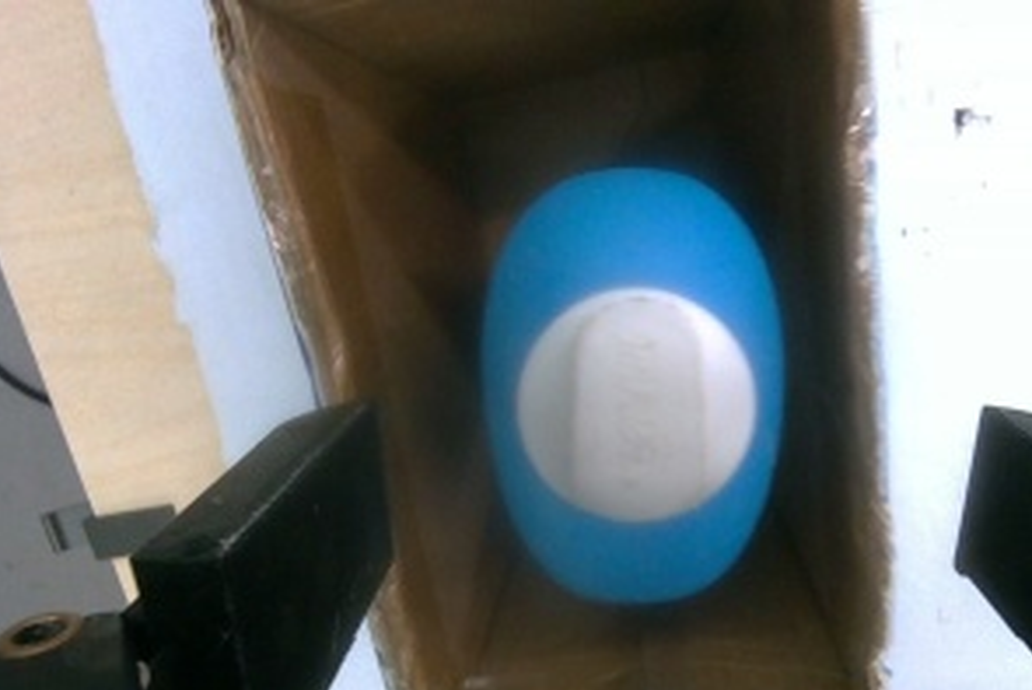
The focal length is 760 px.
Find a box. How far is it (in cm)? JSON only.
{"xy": [425, 106], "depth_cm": 22.5}
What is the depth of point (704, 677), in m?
0.170
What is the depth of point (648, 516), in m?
0.112
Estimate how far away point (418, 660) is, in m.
0.155
